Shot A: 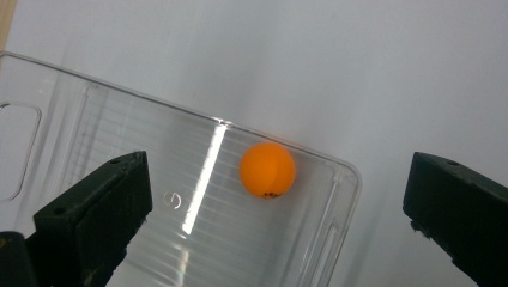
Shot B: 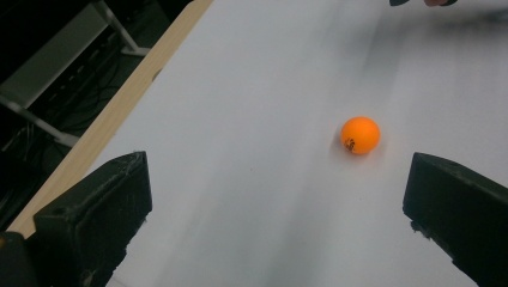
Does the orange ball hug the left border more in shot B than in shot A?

No

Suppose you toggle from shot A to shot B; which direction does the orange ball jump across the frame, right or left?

Right

